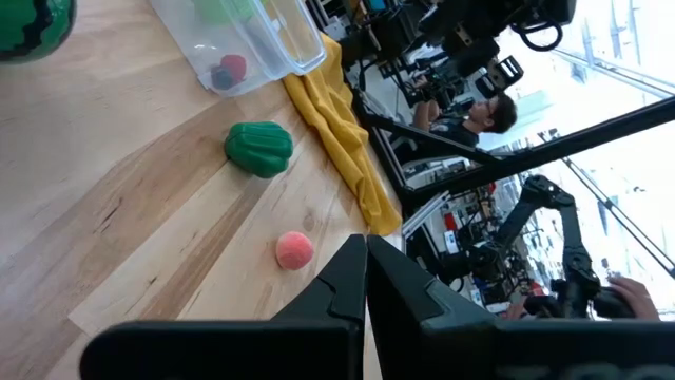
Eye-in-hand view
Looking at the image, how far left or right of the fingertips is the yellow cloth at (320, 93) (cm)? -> left by 4.1 centimeters
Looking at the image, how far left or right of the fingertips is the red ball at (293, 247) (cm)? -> left by 5.2 centimeters
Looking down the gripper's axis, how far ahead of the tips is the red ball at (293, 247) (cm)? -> 17.0 centimeters
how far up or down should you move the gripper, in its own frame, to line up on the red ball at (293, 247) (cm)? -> down by 9.2 centimeters
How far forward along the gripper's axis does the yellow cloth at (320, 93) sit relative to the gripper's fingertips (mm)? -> 428 millimeters
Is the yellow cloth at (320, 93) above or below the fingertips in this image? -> above
